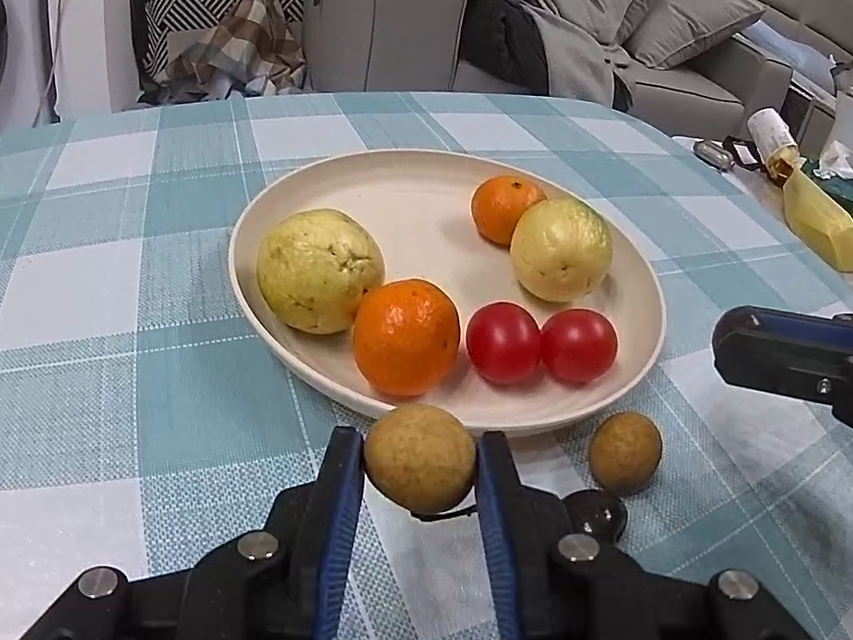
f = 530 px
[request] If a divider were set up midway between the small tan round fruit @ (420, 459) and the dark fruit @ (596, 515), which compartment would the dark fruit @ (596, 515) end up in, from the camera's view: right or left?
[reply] right
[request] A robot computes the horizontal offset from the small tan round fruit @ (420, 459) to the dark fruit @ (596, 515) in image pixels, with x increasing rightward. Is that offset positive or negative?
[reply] positive
